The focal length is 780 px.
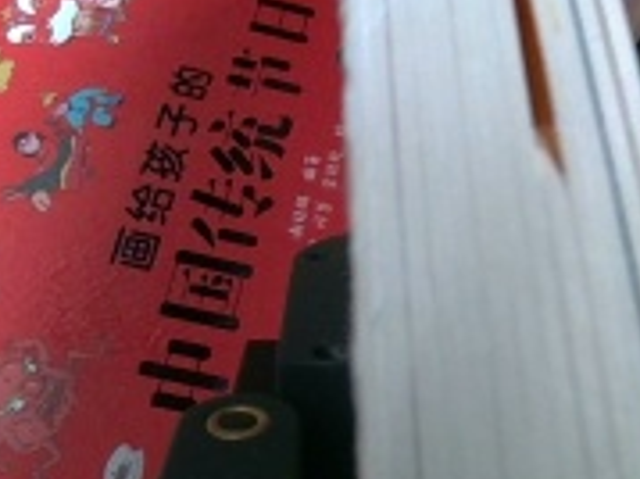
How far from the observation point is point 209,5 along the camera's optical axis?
0.199m

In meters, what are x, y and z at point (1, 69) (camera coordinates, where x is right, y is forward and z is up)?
(-0.073, 0.183, 0.039)

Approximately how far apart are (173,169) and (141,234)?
1.7cm

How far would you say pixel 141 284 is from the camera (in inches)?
6.53

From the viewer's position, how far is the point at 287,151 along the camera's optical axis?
184 millimetres

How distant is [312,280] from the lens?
0.357 feet

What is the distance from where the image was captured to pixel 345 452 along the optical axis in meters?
0.091

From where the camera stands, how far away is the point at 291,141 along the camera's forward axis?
185mm

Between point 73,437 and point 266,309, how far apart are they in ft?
0.150

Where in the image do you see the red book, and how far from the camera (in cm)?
[8,176], 17.2 cm

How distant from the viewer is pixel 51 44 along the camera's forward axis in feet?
0.616

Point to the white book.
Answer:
(513, 262)

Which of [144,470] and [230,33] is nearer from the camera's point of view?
[144,470]

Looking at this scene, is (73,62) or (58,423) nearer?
(58,423)

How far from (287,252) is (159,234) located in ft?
0.093

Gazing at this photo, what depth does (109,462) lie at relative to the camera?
0.150 m

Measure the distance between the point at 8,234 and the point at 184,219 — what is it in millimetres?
36

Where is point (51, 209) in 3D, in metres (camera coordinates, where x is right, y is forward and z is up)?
(-0.058, 0.170, 0.007)
